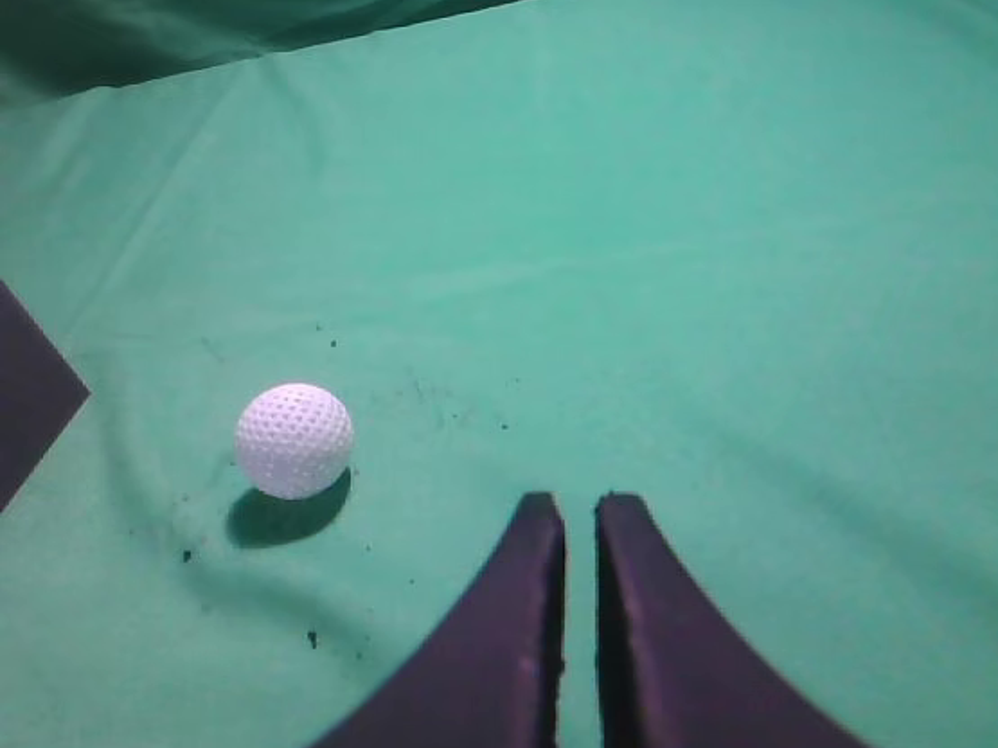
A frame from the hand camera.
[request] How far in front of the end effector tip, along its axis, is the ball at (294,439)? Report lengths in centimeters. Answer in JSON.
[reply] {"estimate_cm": 14.7}
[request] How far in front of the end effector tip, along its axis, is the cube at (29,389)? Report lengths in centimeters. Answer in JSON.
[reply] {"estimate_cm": 21.7}
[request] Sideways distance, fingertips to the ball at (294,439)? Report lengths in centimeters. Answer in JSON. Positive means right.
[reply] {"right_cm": -8.8}
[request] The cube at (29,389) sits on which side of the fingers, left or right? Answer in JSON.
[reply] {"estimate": "left"}
